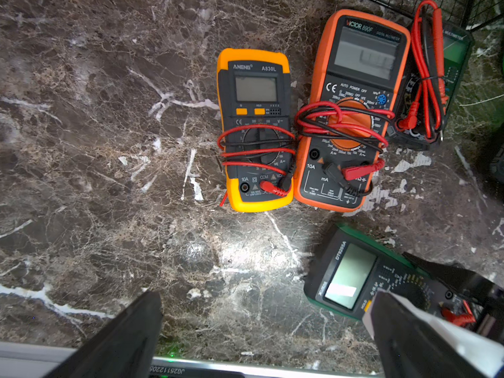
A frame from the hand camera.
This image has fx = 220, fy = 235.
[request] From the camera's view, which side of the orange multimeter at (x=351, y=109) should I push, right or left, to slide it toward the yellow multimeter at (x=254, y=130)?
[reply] Right.
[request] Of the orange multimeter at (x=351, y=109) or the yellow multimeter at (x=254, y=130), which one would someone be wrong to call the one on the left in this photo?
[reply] The orange multimeter.
